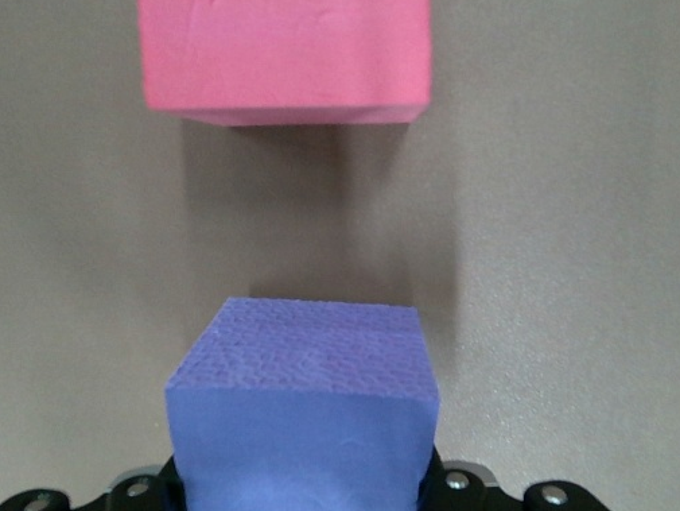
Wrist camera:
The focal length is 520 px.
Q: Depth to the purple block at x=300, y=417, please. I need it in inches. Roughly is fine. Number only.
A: 4
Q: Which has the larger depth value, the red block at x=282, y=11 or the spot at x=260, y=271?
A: spot at x=260, y=271
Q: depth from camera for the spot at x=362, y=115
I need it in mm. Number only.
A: 127
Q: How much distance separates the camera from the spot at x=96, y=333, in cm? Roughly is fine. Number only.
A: 18
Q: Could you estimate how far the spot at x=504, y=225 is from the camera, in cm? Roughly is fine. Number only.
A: 16
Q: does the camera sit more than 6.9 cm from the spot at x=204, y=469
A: yep
